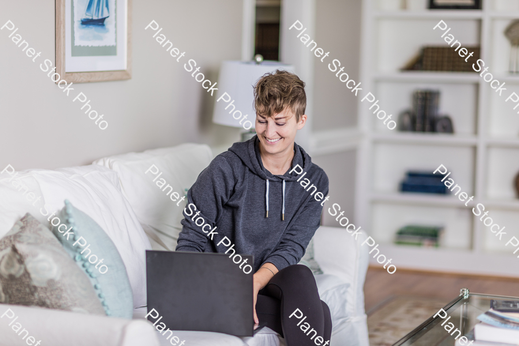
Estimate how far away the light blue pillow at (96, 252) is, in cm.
349.8
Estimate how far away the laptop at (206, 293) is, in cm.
347.1
